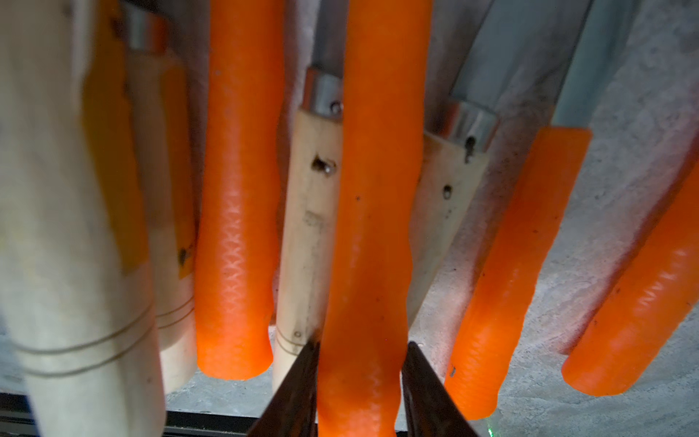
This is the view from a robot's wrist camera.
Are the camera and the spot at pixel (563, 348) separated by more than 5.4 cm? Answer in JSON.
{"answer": true}

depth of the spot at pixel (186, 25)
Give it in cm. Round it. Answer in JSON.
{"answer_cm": 6}

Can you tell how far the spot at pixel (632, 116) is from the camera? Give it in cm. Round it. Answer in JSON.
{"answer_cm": 7}

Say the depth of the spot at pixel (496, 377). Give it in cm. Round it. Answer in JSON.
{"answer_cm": 12}

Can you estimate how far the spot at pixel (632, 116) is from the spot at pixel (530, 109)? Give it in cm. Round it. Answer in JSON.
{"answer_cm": 3}

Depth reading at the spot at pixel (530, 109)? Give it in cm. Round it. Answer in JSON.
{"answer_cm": 7}

